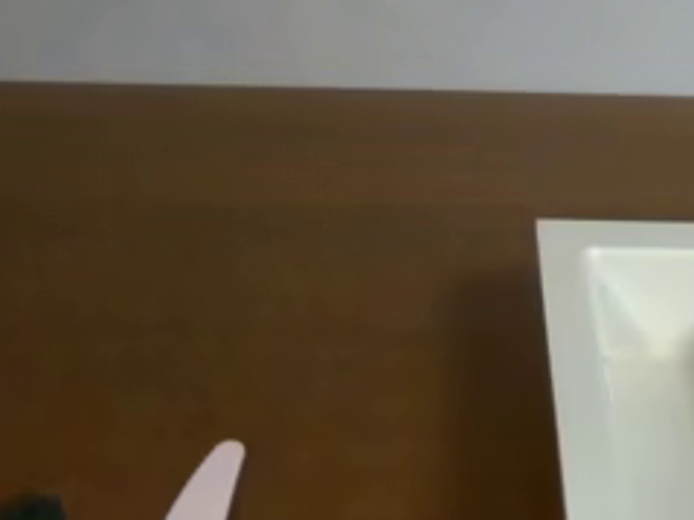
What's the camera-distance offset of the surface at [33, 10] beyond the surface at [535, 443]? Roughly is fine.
Approx. 28 cm.
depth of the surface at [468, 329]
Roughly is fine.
Approx. 40 cm.
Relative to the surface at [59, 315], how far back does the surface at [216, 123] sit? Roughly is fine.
Approx. 15 cm.
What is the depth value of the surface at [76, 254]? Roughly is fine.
Approx. 46 cm.
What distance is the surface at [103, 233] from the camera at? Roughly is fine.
Approx. 48 cm.
